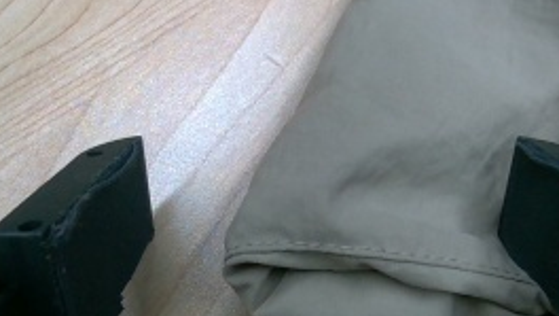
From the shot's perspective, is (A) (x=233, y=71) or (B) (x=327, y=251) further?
(A) (x=233, y=71)

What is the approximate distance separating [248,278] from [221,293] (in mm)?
14

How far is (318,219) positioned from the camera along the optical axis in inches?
3.47

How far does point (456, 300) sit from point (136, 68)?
3.71 inches

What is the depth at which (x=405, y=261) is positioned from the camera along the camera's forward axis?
8.6cm

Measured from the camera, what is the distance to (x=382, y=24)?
0.381ft

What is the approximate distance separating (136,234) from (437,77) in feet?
0.25

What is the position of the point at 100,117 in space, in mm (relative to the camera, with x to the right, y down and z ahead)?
(-44, -10, 115)

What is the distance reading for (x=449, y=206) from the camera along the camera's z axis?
9.6cm

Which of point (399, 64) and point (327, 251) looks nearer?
point (327, 251)

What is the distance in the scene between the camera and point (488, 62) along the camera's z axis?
4.51 inches

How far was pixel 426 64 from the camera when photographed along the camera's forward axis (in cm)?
11.1

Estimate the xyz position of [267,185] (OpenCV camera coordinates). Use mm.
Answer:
(-2, 6, 91)

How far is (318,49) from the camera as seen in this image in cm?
12.5

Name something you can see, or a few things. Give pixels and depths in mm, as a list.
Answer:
- garment (483, 136): 102 mm

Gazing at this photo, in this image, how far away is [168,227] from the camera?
0.10m

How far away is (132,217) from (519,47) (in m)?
0.10
